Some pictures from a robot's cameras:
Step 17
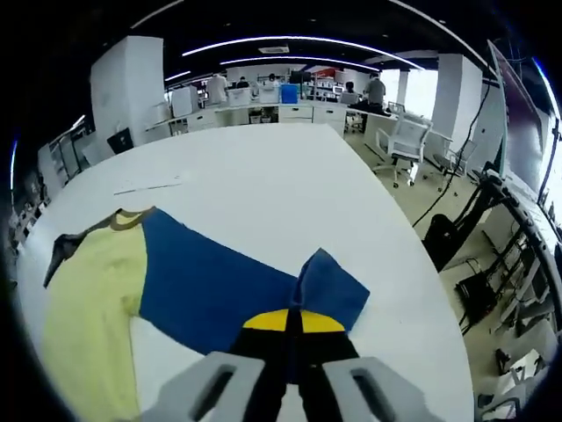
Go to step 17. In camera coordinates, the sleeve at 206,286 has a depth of 187 mm.
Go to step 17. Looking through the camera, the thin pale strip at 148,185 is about 380 mm away.
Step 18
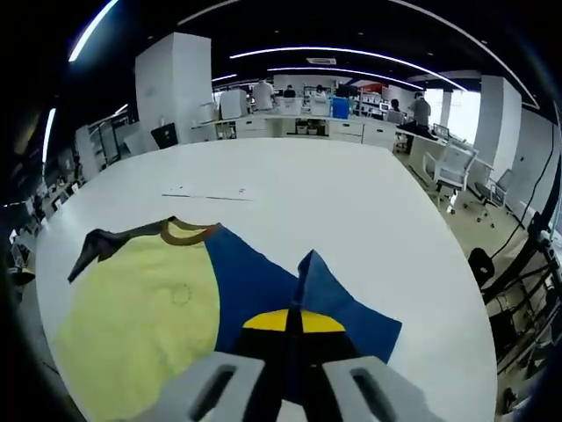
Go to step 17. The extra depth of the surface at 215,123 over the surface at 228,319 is 1754 mm.
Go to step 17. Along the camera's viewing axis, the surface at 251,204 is 309 mm out.
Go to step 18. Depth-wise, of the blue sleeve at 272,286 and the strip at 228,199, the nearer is the blue sleeve.
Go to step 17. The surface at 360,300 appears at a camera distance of 172 mm.
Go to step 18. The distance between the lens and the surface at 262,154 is 650 mm.
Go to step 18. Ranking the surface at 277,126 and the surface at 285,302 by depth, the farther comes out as the surface at 277,126.
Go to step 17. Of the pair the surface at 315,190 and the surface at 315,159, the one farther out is the surface at 315,159.
